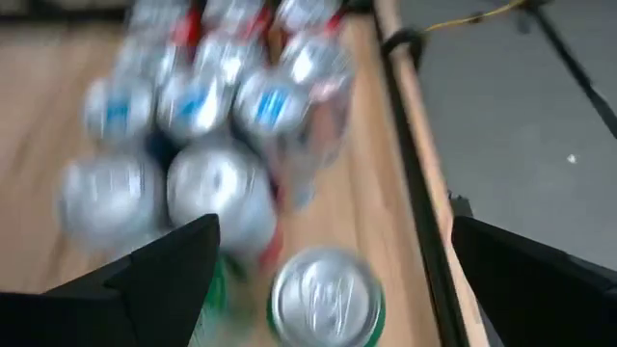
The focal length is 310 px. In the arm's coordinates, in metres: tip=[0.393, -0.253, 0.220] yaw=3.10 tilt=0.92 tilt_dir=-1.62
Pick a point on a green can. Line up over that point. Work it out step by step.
Green can: at (326, 295)
Where the gripper would land: (333, 273)
Error right in the image ≈ -0.004 m
Error up in the image ≈ -0.011 m
Image right, in the arm's axes = (cos(yaw), sin(yaw)) = (cos(3.10), sin(3.10)) = (-0.999, 0.042)
Image up, in the arm's axes = (-sin(yaw), cos(yaw)) = (-0.042, -0.999)
Move = error right × image right + error up × image up = -0.004 × (-0.999, 0.042) + (-0.011) × (-0.042, -0.999) = (0.004, 0.011) m
Target = tip + move = (0.393, -0.253) + (0.004, 0.011) = (0.397, -0.242) m
Distance to move = √(0.004² + 0.011²) = 0.012 m
Lined up already (within 0.02 m)? 0.012 < 0.02, so yes
